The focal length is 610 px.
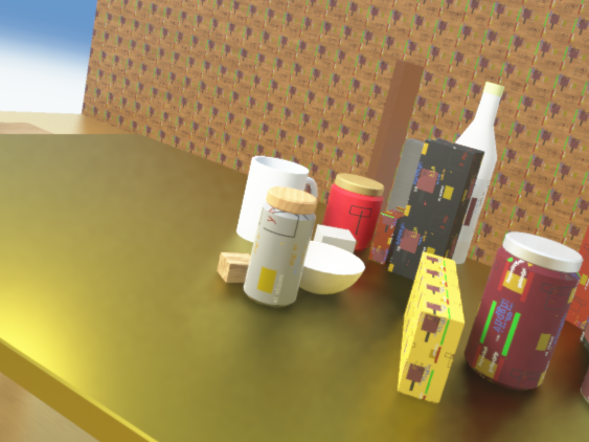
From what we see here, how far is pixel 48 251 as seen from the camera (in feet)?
2.325

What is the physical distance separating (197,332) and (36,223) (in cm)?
30.5

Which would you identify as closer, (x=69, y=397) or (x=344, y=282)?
(x=69, y=397)

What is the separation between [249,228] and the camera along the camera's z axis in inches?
35.35

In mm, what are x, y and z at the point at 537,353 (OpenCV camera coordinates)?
(248, 136, 619)

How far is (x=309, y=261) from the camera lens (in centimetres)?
82.3

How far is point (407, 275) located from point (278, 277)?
284 mm

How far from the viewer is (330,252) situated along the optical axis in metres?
0.827

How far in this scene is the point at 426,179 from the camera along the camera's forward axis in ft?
2.835

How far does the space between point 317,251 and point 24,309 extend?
0.376m

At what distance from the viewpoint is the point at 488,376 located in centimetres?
63.7

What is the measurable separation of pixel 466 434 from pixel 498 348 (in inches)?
4.82

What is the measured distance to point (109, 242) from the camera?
77.5 cm

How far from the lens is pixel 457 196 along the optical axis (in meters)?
0.846

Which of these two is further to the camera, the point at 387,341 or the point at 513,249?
the point at 387,341

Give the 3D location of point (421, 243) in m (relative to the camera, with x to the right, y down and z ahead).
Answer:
(0.183, 0.033, 0.881)

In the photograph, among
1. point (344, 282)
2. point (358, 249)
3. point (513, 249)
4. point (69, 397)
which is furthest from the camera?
point (358, 249)
